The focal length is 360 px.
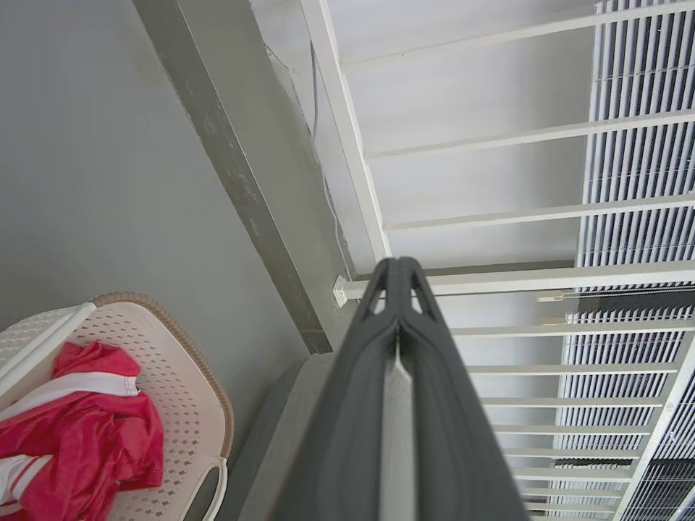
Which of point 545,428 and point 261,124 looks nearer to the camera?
point 261,124

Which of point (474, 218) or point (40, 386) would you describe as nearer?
point (40, 386)

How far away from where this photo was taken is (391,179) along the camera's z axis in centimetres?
106.0

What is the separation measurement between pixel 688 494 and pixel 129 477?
2210 mm

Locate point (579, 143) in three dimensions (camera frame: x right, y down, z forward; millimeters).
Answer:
(608, -308, 858)

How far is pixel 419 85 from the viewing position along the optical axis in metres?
0.88

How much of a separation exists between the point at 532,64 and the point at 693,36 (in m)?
0.31

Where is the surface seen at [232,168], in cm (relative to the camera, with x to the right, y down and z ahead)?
(-22.0, -17.9, 70.2)

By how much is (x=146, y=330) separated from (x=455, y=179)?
2.816 feet

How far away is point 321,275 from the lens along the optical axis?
3.148 feet

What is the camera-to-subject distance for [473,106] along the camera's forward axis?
87.7cm

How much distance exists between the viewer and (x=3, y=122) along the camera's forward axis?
0.40m

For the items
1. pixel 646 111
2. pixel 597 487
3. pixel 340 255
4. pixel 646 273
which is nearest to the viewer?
pixel 646 111

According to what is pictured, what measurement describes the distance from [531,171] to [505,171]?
0.235 feet

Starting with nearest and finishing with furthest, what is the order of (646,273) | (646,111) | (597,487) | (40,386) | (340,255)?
(40,386)
(646,111)
(646,273)
(340,255)
(597,487)

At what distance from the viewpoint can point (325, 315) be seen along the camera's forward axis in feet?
3.17

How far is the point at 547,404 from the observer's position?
1.19m

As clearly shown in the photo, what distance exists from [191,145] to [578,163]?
0.93m

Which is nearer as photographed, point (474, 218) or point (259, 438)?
point (259, 438)

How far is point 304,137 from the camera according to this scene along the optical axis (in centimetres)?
93.3

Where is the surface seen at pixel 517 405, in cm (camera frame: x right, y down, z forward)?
(61.0, 52.3, 122.2)

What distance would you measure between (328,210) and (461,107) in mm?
461

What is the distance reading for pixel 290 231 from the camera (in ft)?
2.71
